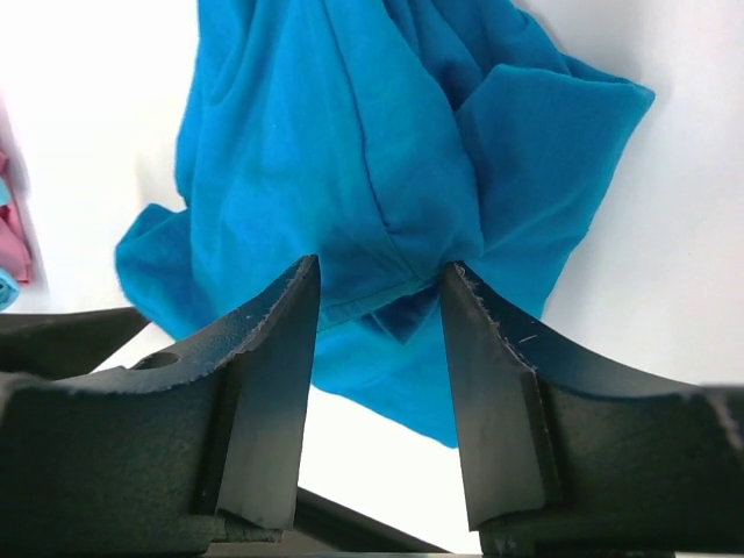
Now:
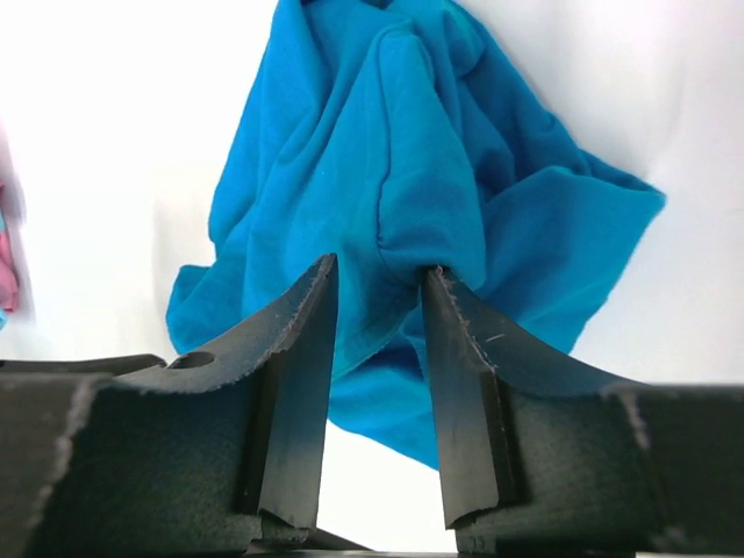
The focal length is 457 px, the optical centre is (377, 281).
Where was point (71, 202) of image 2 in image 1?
[66, 171]
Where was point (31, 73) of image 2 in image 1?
[20, 41]
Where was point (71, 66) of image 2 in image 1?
[53, 29]
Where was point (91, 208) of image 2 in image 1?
[83, 175]
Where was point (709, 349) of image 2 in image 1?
[718, 287]
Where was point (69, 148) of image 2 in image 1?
[59, 115]
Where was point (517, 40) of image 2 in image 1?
out of view
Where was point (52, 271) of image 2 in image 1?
[56, 241]
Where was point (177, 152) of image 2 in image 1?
[152, 109]
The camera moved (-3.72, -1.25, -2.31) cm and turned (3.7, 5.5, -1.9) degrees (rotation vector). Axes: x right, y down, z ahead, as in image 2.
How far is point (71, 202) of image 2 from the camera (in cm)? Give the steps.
Same point in image 1: (66, 171)
Lens distortion: small
Without the rotation = (66, 171) rotated by (-3.7, -5.5, 1.9) degrees = (6, 183)
Disparity in x = 6 - 71 = -65 px
Pixels from centre = 6 - 377 = -371 px
Depth = (focal length · move right - pixels from centre · move ahead) / disparity = (457 · (-3.72) - (-371) · (-2.31)) / (-65) = (-1700.04 - 857.01) / (-65) = -2557.05 / (-65) = 39.3 cm
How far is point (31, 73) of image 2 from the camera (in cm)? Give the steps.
Same point in image 1: (20, 41)
Lens distortion: small
Without the rotation = (20, 41) rotated by (-3.7, -5.5, 1.9) degrees = (-34, 47)
Disparity in x = -34 - 31 = -65 px
Pixels from centre = -34 - 377 = -411 px
Depth = (focal length · move right - pixels from centre · move ahead) / disparity = (457 · (-3.72) - (-411) · (-2.31)) / (-65) = (-1700.04 - 949.41) / (-65) = -2649.45 / (-65) = 40.8 cm
